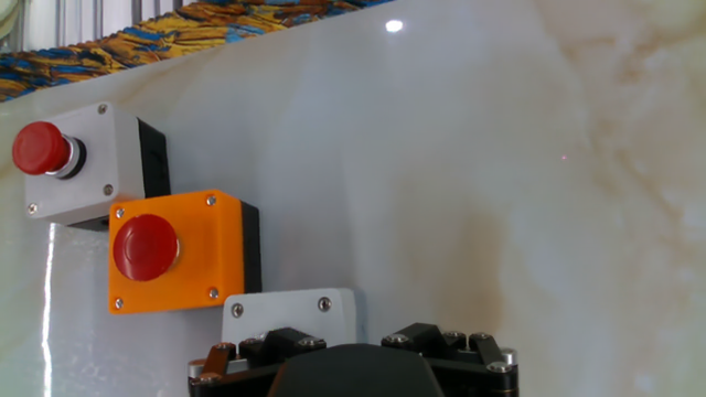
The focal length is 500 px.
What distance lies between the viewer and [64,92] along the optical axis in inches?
17.37

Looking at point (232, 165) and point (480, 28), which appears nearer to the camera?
point (480, 28)

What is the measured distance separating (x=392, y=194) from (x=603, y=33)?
184 millimetres

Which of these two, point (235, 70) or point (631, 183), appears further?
point (235, 70)

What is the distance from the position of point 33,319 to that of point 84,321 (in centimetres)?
4.9

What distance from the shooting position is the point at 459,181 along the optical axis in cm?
35.1

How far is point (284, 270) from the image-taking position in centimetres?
36.8

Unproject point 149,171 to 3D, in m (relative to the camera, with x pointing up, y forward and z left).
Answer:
(0.026, 0.372, 0.155)

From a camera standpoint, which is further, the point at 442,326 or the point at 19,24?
the point at 19,24

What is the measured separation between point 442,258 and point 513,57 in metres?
0.15

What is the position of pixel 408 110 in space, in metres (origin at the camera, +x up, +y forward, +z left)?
(0.070, 0.369, -0.038)

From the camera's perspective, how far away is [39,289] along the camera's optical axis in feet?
1.35

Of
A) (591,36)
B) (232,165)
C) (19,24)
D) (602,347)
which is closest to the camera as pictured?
(602,347)

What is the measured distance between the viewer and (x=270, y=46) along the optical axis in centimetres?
40.4

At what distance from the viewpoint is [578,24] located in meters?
0.35

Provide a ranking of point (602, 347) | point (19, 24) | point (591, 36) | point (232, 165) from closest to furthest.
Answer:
point (602, 347) → point (591, 36) → point (232, 165) → point (19, 24)

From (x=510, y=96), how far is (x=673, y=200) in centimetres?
12.4

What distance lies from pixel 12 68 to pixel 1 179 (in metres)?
0.10

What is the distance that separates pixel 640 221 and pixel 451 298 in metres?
0.13

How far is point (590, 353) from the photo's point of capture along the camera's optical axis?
315 mm

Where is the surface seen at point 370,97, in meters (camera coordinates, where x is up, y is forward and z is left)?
(0.082, 0.377, -0.010)

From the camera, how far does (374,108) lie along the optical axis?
1.231 feet

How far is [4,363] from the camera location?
1.332 feet
